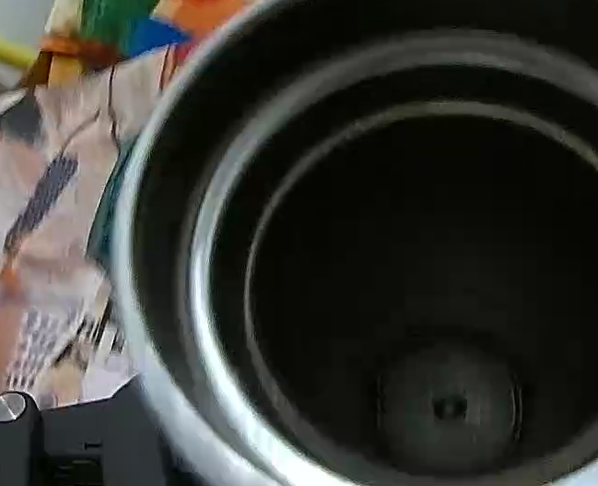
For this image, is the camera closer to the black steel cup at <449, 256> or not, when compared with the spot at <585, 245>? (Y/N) N.
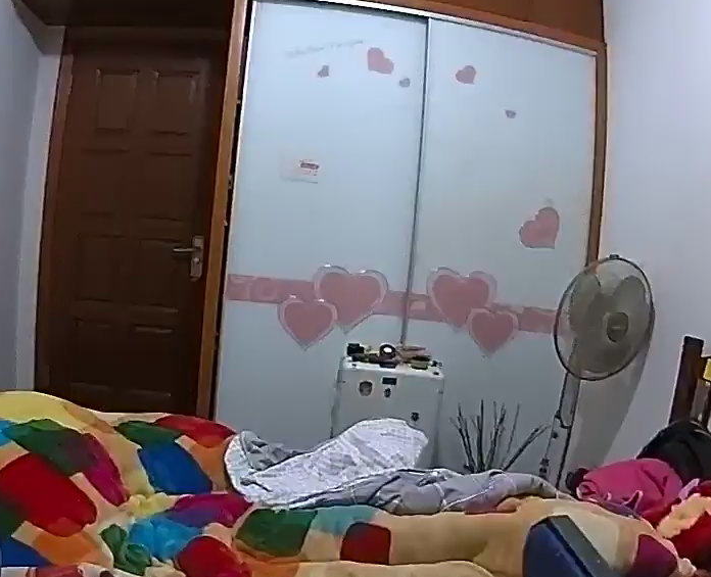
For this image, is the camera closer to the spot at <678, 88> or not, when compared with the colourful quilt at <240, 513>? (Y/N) N.
